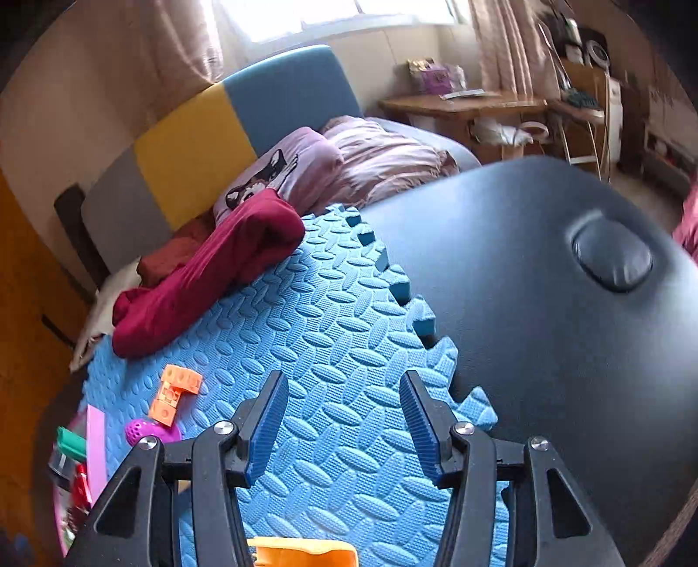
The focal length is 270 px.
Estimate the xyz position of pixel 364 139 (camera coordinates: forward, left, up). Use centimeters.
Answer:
(48.2, -4.4, 34.4)

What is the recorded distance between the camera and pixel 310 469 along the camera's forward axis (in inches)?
6.03

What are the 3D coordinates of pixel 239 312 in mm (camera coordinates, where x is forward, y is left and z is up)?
(278, 112, -8)

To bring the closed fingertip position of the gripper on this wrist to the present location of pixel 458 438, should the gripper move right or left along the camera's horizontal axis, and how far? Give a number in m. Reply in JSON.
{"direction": "right", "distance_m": 0.037}

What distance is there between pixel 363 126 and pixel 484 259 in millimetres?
504

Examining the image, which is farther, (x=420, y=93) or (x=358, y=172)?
(x=420, y=93)

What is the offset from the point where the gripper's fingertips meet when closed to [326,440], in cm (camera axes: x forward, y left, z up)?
(3.5, 1.2, -5.5)

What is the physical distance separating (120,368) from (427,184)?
0.546 metres

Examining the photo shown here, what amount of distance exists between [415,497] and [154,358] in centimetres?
32.7

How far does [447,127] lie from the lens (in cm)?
67.9

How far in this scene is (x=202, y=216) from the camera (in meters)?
0.756

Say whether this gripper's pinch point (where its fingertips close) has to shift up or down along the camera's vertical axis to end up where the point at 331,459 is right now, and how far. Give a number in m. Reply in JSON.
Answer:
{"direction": "down", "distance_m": 0.064}

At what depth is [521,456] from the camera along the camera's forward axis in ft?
0.213

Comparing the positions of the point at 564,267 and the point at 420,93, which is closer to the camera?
the point at 564,267

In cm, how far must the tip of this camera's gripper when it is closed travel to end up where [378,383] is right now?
6.1

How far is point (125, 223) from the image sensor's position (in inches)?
27.85

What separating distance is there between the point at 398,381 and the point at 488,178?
13.52 inches

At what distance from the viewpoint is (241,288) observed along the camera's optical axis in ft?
0.999

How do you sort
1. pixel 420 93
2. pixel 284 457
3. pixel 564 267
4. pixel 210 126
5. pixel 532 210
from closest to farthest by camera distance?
pixel 284 457, pixel 564 267, pixel 532 210, pixel 210 126, pixel 420 93

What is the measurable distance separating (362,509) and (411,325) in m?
0.138

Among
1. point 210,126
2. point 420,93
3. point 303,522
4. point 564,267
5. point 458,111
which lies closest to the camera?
point 303,522

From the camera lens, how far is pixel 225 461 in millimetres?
61

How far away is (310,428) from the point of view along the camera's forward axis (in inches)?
6.81

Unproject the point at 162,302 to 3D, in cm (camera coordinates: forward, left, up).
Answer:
(28.3, 22.6, 0.3)

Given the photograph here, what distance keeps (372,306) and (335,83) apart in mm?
829

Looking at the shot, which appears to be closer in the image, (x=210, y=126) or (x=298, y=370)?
(x=298, y=370)

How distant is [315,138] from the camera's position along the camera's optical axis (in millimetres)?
518
